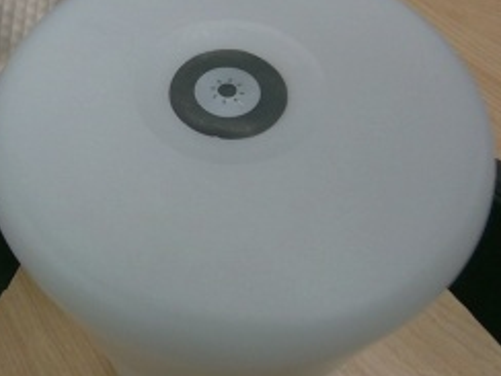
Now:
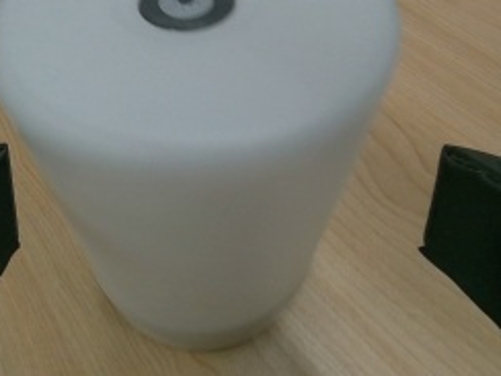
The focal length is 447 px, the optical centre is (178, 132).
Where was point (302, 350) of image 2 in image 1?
out of view
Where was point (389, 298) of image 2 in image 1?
[410, 354]
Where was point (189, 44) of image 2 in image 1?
[233, 156]
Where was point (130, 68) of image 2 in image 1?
[165, 191]
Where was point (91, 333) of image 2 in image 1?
out of view
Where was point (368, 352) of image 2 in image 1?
out of view
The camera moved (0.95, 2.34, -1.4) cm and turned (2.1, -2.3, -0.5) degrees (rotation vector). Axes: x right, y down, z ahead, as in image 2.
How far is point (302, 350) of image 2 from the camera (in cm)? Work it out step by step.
Match in image 1: out of view, so can't triangulate
Estimated depth ≈ 15.7 cm
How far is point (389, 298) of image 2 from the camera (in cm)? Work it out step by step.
Match in image 1: (410, 354)
Lens distortion: small
Corrected for the turn = (410, 354) rotated by (-2.1, 2.3, 0.5) degrees = (436, 382)
Shift in y = 382 - 298 = 84 px
Pixels from centre = 382 - 132 = 250 px
Depth = (focal length * move down - pixels from centre * move ahead) / shift = (447 * 2.34 - 250 * (-1.4)) / 84 = (1045.98 - (-350)) / 84 = 1395.98 / 84 = 16.6 cm
